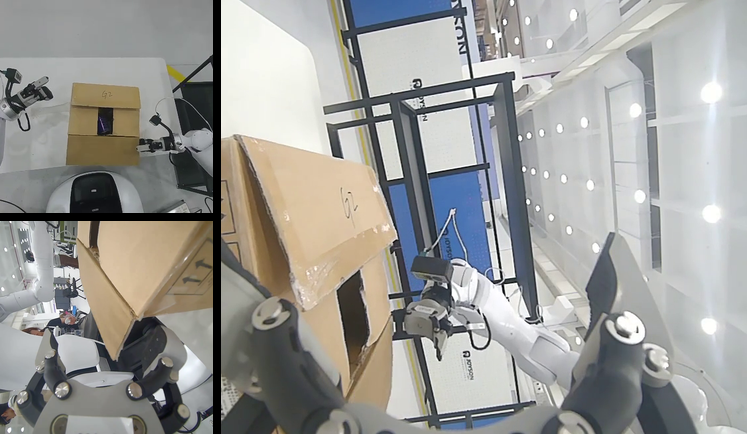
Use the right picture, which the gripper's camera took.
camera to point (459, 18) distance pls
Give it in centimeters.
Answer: About 287.6 cm
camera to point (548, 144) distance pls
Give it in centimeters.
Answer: About 708.3 cm
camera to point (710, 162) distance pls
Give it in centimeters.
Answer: About 442.9 cm
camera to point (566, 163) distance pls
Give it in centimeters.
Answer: About 678.3 cm
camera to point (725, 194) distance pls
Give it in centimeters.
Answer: About 433.6 cm
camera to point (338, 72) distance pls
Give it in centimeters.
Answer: About 255.8 cm
